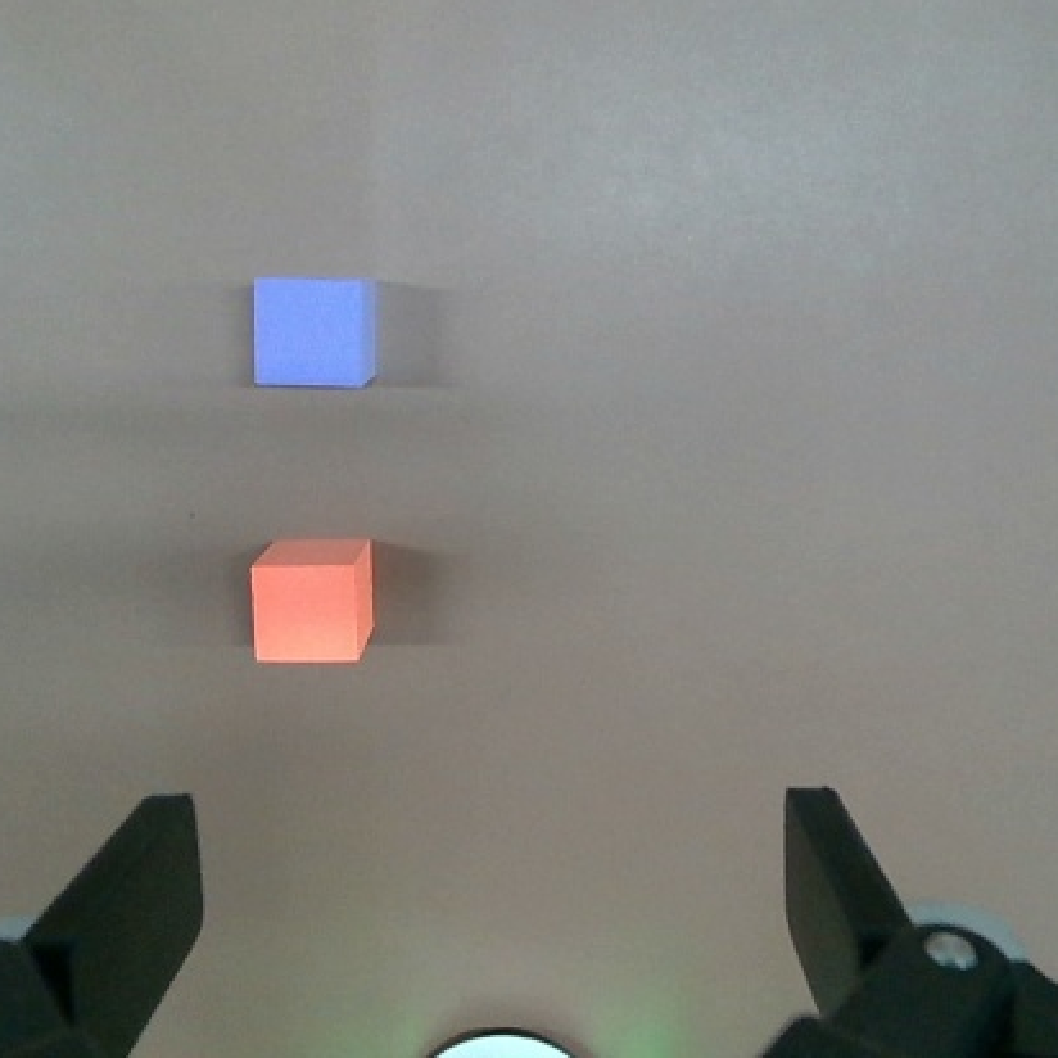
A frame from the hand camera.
(1) Starting a slow upward pan at the bottom of the picture, which would a viewer see before the other: the blue block seen at x=314, y=324 or the orange block seen at x=309, y=584?
[A] the orange block
[B] the blue block
Solution: A
(2) With pixel columns counted from the left edge, is the centre column minus the blue block seen at x=314, y=324's column positive or negative?
[A] positive
[B] negative
Solution: A
